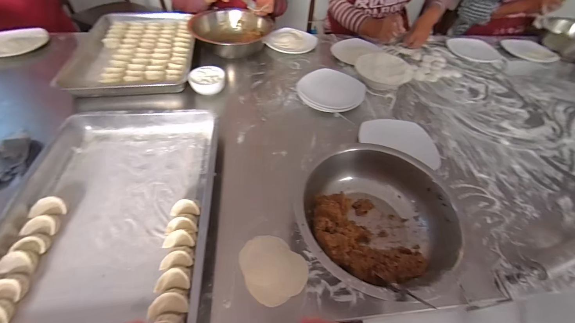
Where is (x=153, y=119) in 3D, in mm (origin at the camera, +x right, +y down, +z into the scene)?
(-329, -104, 614)

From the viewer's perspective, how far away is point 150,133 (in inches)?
24.19

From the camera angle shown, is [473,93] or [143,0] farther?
[143,0]

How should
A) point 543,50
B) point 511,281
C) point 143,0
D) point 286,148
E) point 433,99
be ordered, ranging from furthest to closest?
point 143,0, point 543,50, point 433,99, point 286,148, point 511,281

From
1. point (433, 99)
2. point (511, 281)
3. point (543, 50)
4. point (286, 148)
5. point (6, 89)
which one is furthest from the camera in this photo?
point (543, 50)

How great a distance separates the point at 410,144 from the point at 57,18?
1.58 m

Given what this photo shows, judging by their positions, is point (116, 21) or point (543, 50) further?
point (543, 50)

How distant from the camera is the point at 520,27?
1.26m

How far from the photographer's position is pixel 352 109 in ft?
2.36

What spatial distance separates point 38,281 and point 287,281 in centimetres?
39.2

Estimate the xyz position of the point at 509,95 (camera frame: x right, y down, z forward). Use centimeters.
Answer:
(74.8, -22.2, 84.5)

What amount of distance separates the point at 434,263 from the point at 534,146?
21.20 inches

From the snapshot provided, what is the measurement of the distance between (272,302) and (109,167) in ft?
1.45

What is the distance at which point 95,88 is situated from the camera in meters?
0.66

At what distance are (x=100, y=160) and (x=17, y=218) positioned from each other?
163 mm

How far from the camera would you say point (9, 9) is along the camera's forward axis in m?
1.04

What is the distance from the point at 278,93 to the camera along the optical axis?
0.76 metres

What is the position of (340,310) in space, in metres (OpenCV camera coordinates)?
(0.083, 0.236, 0.397)

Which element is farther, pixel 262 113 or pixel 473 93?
pixel 473 93

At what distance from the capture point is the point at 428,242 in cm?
45.2

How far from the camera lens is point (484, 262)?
458 mm

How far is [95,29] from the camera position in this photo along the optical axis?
0.88m

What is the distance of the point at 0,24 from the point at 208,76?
3.568ft
